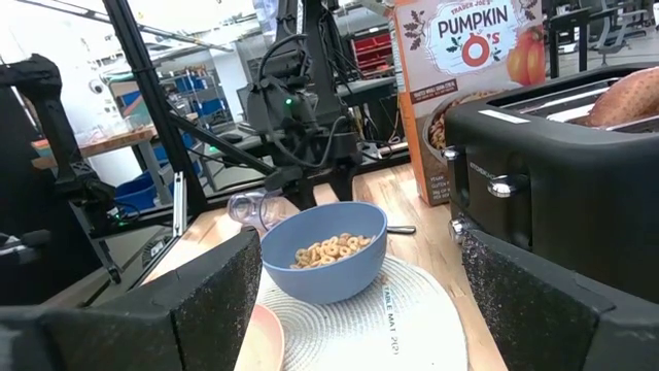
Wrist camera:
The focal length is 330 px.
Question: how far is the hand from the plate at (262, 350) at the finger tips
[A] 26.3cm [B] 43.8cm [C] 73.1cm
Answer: [A]

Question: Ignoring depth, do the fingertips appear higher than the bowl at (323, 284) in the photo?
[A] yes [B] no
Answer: [A]

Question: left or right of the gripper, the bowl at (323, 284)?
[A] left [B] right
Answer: [A]

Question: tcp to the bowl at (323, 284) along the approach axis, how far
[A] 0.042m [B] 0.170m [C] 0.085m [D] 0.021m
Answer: [B]

